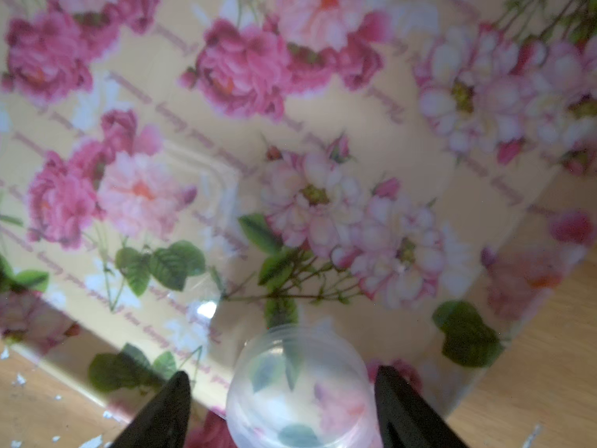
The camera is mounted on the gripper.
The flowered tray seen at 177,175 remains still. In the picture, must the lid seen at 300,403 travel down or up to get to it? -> Up.
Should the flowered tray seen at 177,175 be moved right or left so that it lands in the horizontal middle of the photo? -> Right.
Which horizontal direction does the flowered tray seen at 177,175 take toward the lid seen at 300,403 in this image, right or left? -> Right.
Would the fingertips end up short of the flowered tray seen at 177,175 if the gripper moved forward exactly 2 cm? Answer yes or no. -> Yes.
